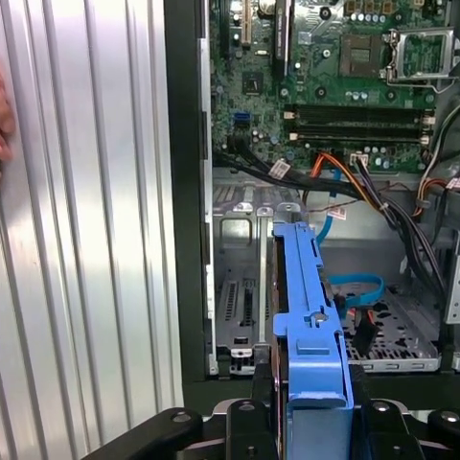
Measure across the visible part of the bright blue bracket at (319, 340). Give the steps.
Actual size ≈ 2.1 cm
Opposite edges: (287, 344), (343, 338)
Apparent size = √((343 − 287)² + (344 − 338)²) = 56 px
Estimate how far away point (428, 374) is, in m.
0.32
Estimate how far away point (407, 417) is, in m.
0.11
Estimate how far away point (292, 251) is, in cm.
21.2
